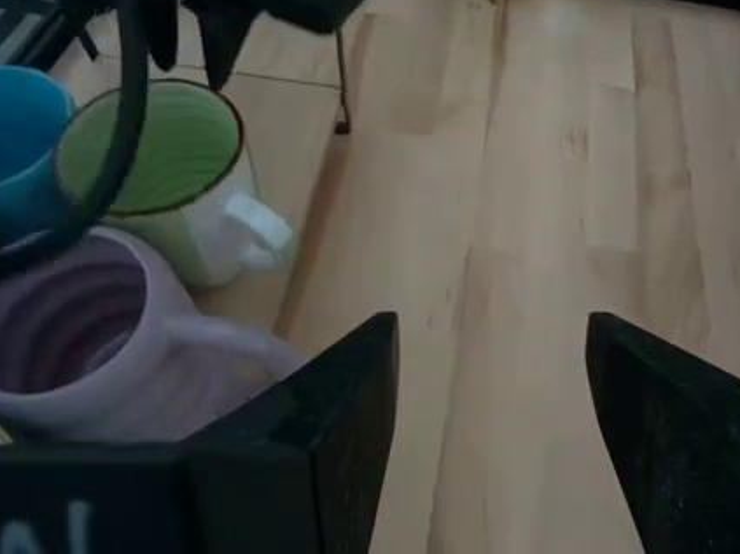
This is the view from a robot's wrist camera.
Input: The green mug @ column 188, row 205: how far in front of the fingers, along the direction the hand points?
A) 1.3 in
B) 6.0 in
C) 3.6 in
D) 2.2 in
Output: B
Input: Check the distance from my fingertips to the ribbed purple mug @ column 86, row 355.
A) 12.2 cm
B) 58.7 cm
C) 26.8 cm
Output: C
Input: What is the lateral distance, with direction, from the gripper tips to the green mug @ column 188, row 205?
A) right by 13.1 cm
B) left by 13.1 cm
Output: B
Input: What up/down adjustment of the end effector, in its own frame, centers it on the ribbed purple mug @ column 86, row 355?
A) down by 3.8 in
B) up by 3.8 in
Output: A
